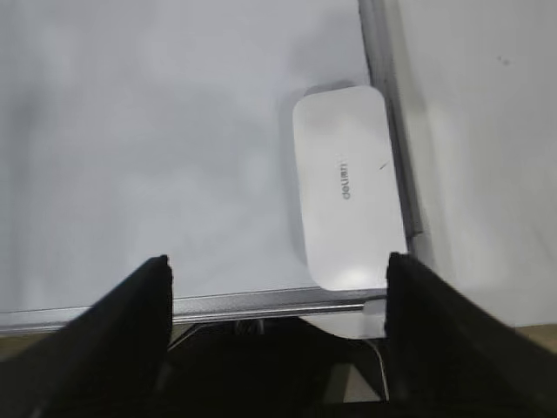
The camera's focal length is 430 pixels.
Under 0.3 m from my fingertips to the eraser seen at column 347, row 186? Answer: Yep.
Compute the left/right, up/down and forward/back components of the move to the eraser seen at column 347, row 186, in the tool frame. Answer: Right: 0.047 m, down: 0.033 m, forward: 0.142 m.
